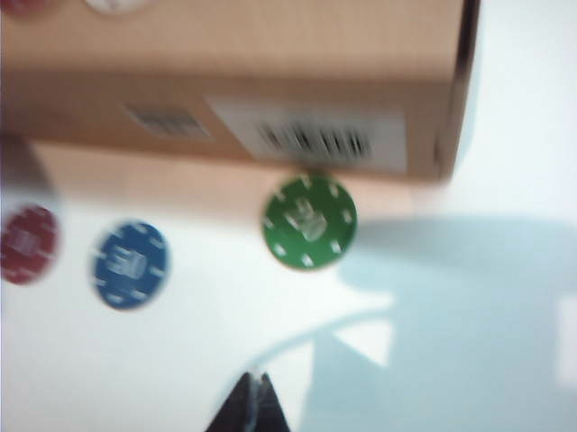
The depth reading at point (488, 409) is 130 mm.
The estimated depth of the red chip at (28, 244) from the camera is 194 mm.
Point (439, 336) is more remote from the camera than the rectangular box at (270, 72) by 35 mm.
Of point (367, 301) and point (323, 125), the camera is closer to point (323, 125).
